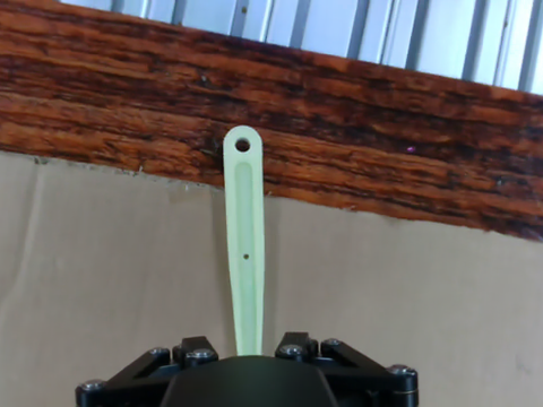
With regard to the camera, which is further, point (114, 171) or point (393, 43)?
point (393, 43)

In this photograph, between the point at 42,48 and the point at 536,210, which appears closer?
the point at 42,48

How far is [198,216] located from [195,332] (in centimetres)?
7.5

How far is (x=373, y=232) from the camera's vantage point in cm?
33.9

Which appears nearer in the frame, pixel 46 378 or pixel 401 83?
pixel 46 378

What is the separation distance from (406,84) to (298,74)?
7.3cm

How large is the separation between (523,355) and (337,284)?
131 mm

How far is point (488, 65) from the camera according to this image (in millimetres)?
354

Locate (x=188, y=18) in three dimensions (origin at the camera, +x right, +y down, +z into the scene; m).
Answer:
(-0.054, -0.121, 0.335)

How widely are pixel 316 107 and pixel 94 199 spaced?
156 mm

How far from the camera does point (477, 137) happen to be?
35.0 centimetres

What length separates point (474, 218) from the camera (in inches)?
13.63

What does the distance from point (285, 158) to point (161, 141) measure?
0.268 ft

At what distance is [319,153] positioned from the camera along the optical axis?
33.9 centimetres

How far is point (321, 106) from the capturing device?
0.341 meters

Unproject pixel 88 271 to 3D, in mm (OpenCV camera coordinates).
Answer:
(-116, 43, 320)

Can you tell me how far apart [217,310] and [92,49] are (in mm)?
186

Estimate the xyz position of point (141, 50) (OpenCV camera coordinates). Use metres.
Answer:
(-0.084, -0.099, 0.330)

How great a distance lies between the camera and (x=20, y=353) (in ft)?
1.030

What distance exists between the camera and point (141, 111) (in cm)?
32.9

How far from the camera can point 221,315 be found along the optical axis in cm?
32.7
